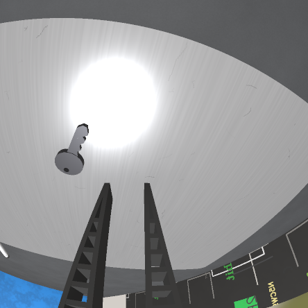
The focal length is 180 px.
What is the fingertip distance to the pen at pixel [0, 246] in cm? Digits only.
31.9

What is the remaining forward travel for the fingers to reach the key at pixel [72, 153] in cm? Digits only.
0.5

hand lined up w/ the key at pixel [72, 153] to within 2 centimeters? (Y/N)
N.

